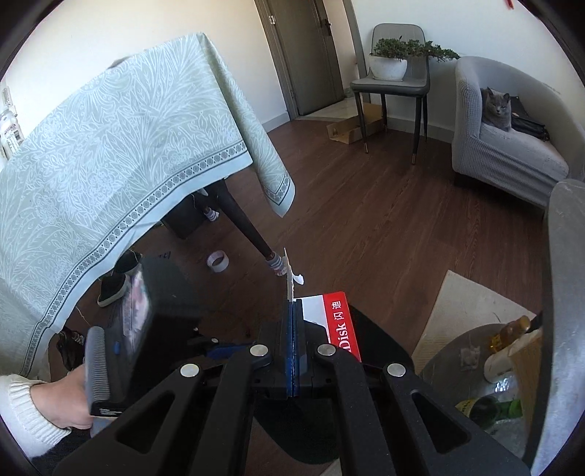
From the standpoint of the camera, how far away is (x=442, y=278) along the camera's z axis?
59.6cm

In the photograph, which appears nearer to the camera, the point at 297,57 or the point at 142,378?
the point at 142,378

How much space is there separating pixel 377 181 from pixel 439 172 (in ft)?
1.205

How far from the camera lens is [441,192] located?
0.846m

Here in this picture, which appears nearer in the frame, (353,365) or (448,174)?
(353,365)

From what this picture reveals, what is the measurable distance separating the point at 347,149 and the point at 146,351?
1.426 m

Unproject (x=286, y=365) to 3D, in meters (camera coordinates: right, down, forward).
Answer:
(-0.002, 0.045, 0.078)

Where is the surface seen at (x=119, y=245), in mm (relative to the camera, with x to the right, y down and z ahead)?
(-287, -3, 293)

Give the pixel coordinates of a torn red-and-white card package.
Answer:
(336, 322)

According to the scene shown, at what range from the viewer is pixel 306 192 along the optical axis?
1054mm

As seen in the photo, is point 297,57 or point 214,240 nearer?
point 214,240

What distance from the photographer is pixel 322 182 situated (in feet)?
3.559

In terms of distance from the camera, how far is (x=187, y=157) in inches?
13.06

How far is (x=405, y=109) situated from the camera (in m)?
1.200

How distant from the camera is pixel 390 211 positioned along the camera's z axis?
2.774 ft

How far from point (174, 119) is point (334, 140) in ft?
4.350

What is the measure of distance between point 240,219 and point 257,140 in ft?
0.802

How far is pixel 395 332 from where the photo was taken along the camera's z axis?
1.765 ft
